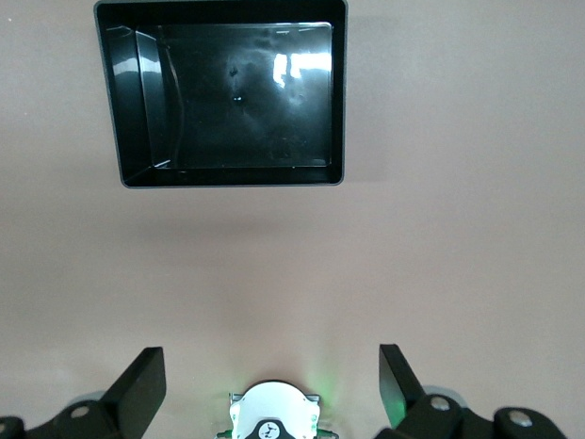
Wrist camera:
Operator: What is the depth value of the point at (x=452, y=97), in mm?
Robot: Around 573 millimetres.
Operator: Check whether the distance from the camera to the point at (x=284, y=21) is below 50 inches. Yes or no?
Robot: Yes.
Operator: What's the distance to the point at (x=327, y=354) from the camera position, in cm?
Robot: Around 72.9 centimetres.
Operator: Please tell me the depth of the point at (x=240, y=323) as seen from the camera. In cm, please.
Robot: Around 71.3 centimetres.
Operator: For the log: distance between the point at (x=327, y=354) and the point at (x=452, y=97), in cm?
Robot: Around 52.4 centimetres.
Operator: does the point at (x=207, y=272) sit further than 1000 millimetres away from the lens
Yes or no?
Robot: No.
